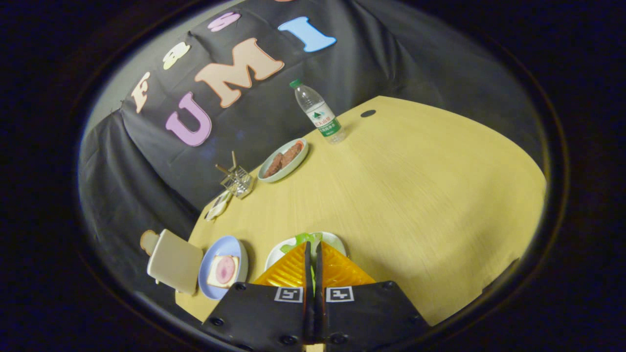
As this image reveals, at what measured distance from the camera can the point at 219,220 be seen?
0.547 metres

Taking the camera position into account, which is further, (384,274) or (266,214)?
(266,214)

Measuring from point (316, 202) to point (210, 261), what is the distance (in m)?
0.365

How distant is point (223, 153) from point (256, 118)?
1.004ft

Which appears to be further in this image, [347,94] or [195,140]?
[195,140]

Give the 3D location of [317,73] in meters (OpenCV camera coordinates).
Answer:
(0.000, -0.591, 0.594)

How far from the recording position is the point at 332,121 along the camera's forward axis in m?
0.413

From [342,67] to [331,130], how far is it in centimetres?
45.5

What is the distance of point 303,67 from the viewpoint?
1.860 feet

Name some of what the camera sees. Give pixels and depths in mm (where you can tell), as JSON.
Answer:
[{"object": "pale toaster", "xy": [173, 262]}, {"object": "shiny wire rack", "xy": [237, 181]}, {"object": "white tray", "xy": [337, 241]}, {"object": "pale green dish", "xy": [283, 160], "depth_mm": 549}, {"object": "yellow wooden table", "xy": [415, 195], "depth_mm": 202}, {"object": "blue plate", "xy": [221, 249], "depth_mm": 351}]

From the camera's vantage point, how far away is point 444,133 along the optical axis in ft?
0.788

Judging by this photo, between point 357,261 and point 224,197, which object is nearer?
point 357,261

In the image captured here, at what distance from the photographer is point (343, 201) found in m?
0.285

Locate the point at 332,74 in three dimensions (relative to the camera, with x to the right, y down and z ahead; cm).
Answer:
(6.8, -57.6, 58.1)

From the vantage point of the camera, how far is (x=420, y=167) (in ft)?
0.755

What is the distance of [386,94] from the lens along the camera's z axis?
2.037 ft

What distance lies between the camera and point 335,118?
421 millimetres

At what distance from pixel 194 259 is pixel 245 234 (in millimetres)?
245
